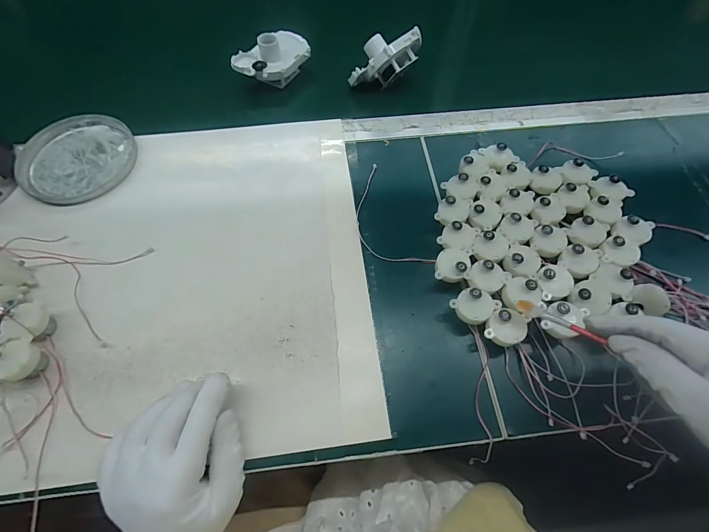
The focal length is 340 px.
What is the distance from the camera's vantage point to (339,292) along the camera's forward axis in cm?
34.4

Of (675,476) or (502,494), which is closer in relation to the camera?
(502,494)

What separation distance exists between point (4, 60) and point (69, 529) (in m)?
1.037

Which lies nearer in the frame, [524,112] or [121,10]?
[524,112]

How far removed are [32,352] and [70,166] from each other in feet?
0.790

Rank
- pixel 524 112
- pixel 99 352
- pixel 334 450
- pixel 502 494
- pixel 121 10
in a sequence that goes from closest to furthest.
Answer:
pixel 334 450 < pixel 99 352 < pixel 502 494 < pixel 524 112 < pixel 121 10

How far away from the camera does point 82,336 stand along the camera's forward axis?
0.322m

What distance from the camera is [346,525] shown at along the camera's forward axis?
359 mm

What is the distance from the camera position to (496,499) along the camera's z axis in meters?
0.354

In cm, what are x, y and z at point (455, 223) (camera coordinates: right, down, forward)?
(10.2, -4.2, 34.6)

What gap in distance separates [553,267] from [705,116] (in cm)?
35.8

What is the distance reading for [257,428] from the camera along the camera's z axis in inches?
11.18

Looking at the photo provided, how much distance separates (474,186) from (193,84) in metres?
0.658

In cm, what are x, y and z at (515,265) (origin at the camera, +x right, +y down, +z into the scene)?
(15.3, 0.0, 32.8)

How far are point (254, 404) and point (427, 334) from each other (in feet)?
0.543

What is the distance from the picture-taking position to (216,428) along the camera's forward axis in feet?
0.860

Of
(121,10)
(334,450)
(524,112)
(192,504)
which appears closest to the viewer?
(192,504)

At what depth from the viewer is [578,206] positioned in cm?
36.0

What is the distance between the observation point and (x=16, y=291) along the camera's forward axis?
1.061 ft

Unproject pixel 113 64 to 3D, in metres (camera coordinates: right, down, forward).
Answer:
(-0.450, -0.376, 0.644)

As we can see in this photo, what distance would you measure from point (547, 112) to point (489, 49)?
0.505m

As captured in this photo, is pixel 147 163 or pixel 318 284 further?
pixel 147 163

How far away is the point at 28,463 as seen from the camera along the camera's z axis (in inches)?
10.65
